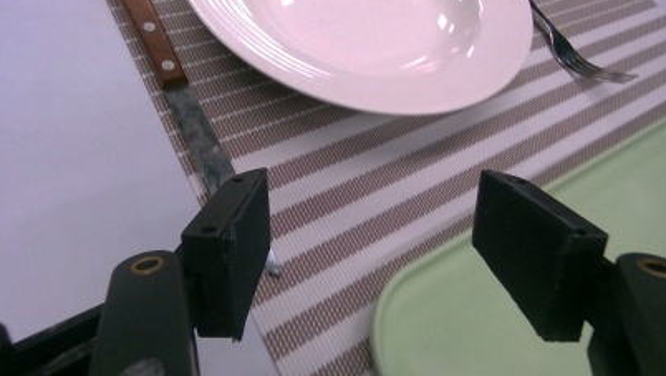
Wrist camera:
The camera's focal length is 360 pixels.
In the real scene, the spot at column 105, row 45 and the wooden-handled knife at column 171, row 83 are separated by 0.047 meters, point to point.
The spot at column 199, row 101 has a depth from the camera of 0.189 meters.
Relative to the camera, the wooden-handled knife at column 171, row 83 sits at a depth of 0.181 meters.
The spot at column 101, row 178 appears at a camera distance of 0.161 meters.
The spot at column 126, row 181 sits 0.163 meters from the camera.
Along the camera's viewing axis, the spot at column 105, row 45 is 0.191 meters out.
